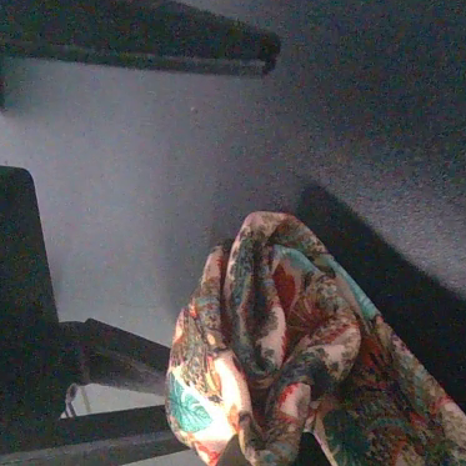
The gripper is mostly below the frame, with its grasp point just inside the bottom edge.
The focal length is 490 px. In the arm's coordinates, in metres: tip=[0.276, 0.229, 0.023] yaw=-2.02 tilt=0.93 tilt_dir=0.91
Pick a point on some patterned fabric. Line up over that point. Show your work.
Patterned fabric: at (282, 351)
Spot straight below the gripper: (346, 423)
Error right in the image: about 0.002 m
Error up in the image: about 0.023 m
Image right, in the arm's axes = (cos(yaw), sin(yaw)) = (cos(-2.02), sin(-2.02)) = (-0.434, -0.901)
Image up, in the arm's axes = (-sin(yaw), cos(yaw)) = (0.901, -0.434)
Move = error right * image right + error up * image up = 0.002 * (-0.434, -0.901) + 0.023 * (0.901, -0.434) = (0.020, -0.012) m
New position = tip + move = (0.276, 0.229) + (0.020, -0.012) = (0.296, 0.217) m
Distance to move = sqrt(0.020^2 + (-0.012)^2) = 0.023 m
Lined up to begin with (within 0.02 m)? 0.023 >= 0.02, so no
